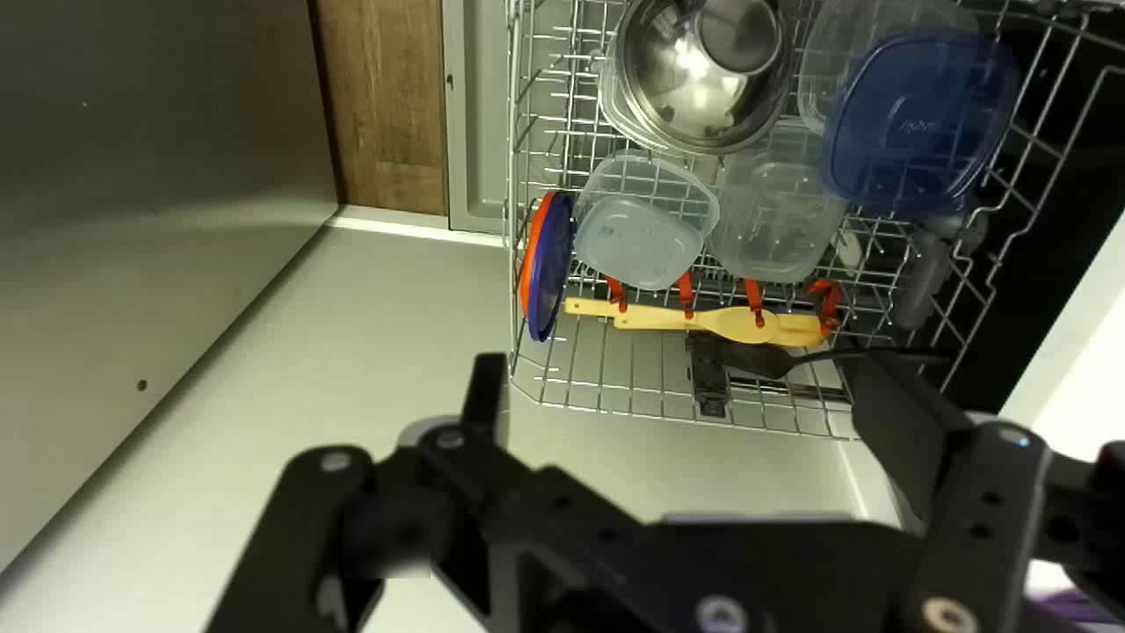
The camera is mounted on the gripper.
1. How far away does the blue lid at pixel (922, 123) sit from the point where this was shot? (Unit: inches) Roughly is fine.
Around 25 in.
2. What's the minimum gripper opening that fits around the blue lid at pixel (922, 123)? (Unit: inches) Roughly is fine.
It measures about 6 in.
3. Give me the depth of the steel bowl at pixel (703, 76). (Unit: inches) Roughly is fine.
Around 26 in.
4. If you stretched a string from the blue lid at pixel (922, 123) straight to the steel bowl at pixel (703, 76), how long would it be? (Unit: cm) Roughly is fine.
They're about 22 cm apart.
